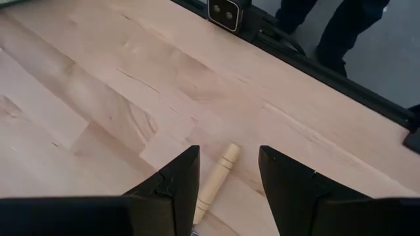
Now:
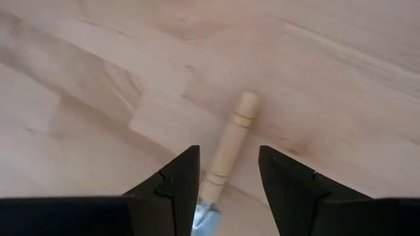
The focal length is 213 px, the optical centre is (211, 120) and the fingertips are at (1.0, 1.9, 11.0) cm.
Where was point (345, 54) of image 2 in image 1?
[302, 129]
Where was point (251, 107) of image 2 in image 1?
[234, 155]
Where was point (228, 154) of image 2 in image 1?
[212, 186]
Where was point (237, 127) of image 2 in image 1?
[222, 167]
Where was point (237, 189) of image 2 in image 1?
[215, 217]
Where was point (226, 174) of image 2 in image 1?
[209, 202]
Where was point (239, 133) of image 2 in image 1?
[223, 172]
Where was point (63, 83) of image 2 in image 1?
[93, 113]
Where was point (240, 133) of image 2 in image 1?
[223, 172]
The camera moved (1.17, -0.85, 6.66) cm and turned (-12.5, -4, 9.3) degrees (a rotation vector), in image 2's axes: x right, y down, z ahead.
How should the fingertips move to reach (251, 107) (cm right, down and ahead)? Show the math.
Match in image 1: (234, 155)
Lens distortion: small
Without the rotation = (234, 155) rotated by (12.5, 4, -9.3) degrees = (250, 103)
Shift in y = 103 - 107 = -4 px, too small to triangulate
Depth by eye ~ 16.0 cm
Right of the camera = (x - centre x) * depth / focal length = (251 - 211) * 16.0 / 213 = 3.0 cm
Down from the camera = (y - centre y) * depth / focal length = (107 - 120) * 16.0 / 213 = -1.0 cm
From the fingertips = (right, down, depth) - fingertips = (3.0, -1.0, 16.0) - (1.0, 1.9, 11.0) = (2.0, -2.9, 5.0) cm
Between the fingers? no
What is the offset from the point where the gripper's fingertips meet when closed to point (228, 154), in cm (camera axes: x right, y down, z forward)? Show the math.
Match in image 1: (212, 186)
Lens distortion: small
Without the rotation = (212, 186) rotated by (12.5, 4, -9.3) degrees = (233, 136)
Shift in y = 136 - 154 = -18 px
Pixels from centre = 136 - 120 = 16 px
Depth = (focal length * move down - pixels from centre * move ahead) / shift = (213 * (-0.85) - 16 * 6.66) / (-18) = (-181.05 - 106.56) / (-18) = -287.61 / (-18) = 16.0 cm
Right of the camera = (x - centre x) * depth / focal length = (228 - 211) * 16.0 / 213 = 1.3 cm
Down from the camera = (y - centre y) * depth / focal length = (154 - 120) * 16.0 / 213 = 2.6 cm
From the fingertips = (right, down, depth) - fingertips = (1.3, 2.6, 16.0) - (1.0, 1.9, 11.0) = (0.3, 0.7, 5.0) cm
Between the fingers? no
